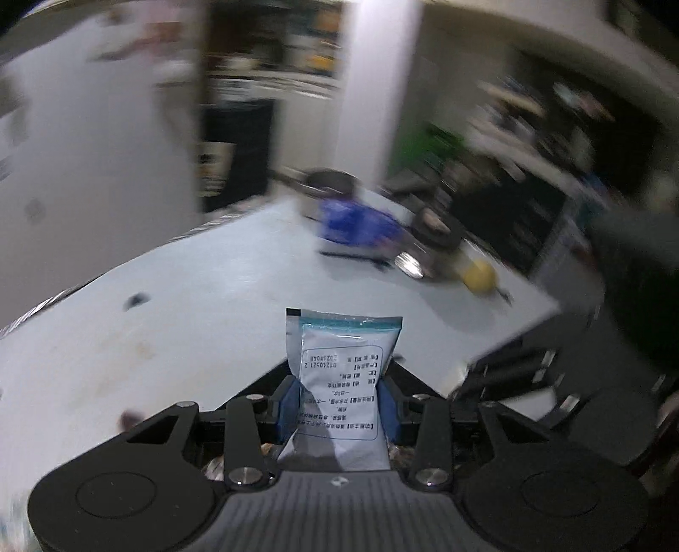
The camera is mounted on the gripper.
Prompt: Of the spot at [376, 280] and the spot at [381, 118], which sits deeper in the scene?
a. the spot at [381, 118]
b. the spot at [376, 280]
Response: a

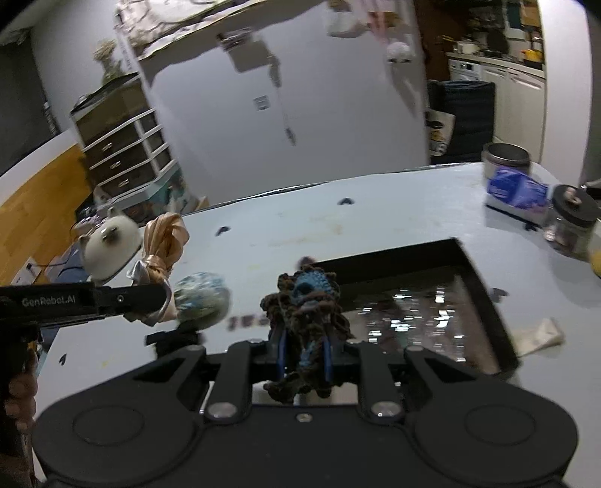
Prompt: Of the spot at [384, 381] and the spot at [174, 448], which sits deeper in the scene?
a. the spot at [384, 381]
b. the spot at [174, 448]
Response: a

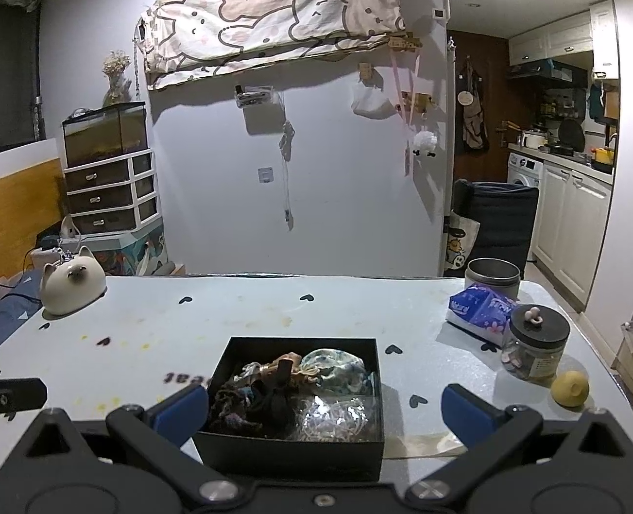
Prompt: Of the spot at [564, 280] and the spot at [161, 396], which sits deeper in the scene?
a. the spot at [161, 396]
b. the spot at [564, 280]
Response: b

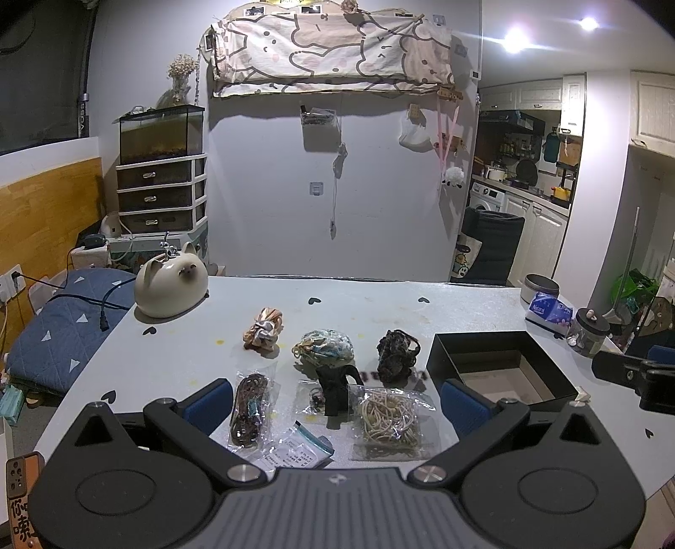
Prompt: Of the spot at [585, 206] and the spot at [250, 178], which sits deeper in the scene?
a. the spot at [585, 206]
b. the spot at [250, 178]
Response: a

